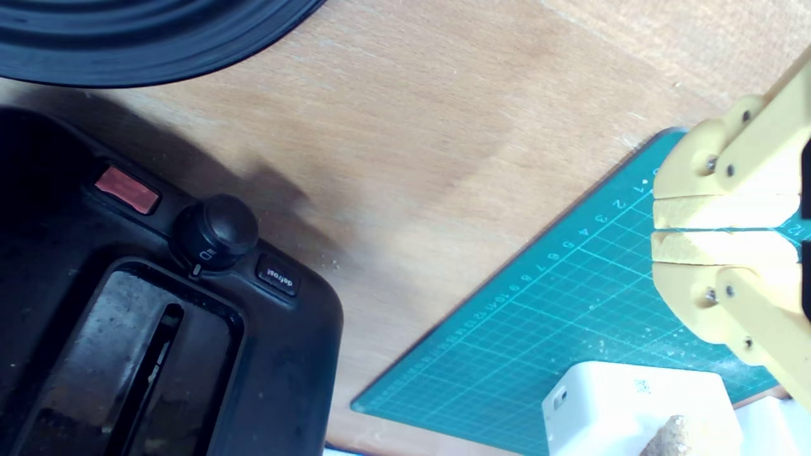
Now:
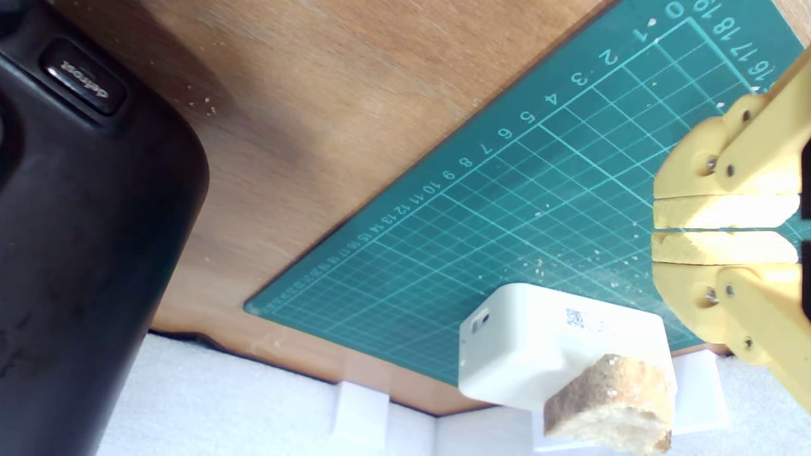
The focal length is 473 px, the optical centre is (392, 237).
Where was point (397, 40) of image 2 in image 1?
[466, 211]
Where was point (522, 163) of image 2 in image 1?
[571, 273]
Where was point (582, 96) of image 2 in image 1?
[606, 228]
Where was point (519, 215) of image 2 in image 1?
[577, 309]
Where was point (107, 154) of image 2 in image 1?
[296, 322]
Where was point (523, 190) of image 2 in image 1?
[576, 292]
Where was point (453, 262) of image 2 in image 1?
[528, 350]
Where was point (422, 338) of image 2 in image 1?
[508, 418]
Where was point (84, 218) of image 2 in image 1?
[292, 368]
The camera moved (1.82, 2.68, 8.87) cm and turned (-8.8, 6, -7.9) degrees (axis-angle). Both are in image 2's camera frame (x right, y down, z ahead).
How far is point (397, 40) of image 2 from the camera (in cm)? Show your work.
Match in image 1: (466, 211)
Lens distortion: small
Without the rotation = (466, 211) rotated by (8.8, -6, 7.9) degrees = (425, 145)
Parallax in y = 145 - 40 = 105 px
Pixels from centre = 145 - 237 = -92 px
Depth = (focal length * move down - pixels from centre * move ahead) / parallax = (473 * 2.68 - (-92) * 8.87) / 105 = (1267.64 - (-816.04)) / 105 = 2083.68 / 105 = 19.8 cm
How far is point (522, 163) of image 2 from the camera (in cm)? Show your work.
Match in image 1: (571, 273)
Lens distortion: small
Without the rotation = (571, 273) rotated by (8.8, -6, 7.9) degrees = (514, 220)
Parallax in y = 220 - 163 = 57 px
Pixels from centre = 220 - 237 = -17 px
Depth = (focal length * move down - pixels from centre * move ahead) / parallax = (473 * 2.68 - (-17) * 8.87) / 57 = (1267.64 - (-150.79)) / 57 = 1418.43 / 57 = 24.9 cm
